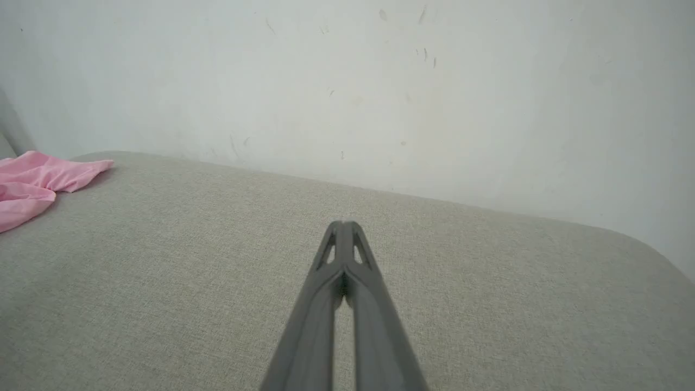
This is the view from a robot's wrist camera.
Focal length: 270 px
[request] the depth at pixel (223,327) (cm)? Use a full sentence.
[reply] The depth of pixel (223,327) is 22.5 cm.
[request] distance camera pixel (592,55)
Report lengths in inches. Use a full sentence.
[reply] The estimated depth of pixel (592,55) from the camera is 15.5 in.
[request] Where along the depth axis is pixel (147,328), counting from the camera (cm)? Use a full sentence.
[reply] Measured from the camera, pixel (147,328) is 21.9 cm away.
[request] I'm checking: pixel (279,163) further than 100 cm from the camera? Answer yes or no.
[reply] no
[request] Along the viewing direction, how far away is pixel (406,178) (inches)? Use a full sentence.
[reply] Pixel (406,178) sits 22.8 in from the camera.
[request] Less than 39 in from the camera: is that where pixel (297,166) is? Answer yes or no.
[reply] yes
